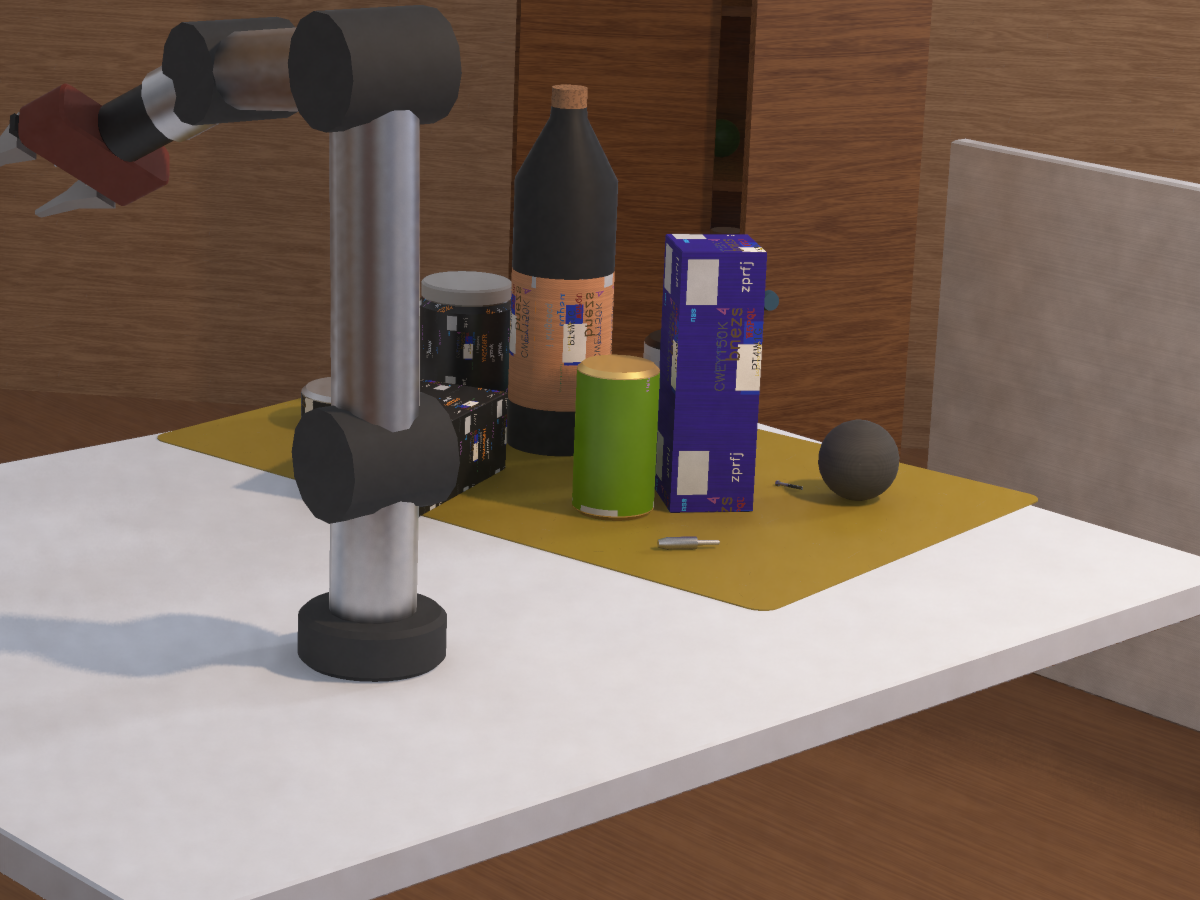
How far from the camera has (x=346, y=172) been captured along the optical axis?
1.848m

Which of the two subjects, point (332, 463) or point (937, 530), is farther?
point (937, 530)

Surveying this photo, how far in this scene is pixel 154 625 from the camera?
6.577ft

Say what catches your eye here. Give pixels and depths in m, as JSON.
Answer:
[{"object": "ball", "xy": [858, 460], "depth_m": 2.320}, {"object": "box", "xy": [710, 372], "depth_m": 2.277}]

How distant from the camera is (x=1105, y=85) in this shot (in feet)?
16.765

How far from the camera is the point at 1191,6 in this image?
505.7 centimetres

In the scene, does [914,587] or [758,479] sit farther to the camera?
[758,479]

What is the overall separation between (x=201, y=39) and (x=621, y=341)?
185.9 cm

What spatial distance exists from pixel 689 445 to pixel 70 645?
1.850 ft

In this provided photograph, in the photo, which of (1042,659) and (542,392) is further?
(542,392)

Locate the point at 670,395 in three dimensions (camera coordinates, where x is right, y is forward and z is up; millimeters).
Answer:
(57, 2297, 44)

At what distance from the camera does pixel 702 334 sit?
2.267 metres

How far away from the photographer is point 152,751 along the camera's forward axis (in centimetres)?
178.3

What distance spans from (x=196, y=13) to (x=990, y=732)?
2179 millimetres

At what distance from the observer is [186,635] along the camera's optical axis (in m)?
1.988

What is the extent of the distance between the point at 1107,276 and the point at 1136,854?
0.844 meters

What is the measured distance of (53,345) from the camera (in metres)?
5.449

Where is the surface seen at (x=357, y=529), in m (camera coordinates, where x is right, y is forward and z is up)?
(-0.162, 1.905, -0.053)
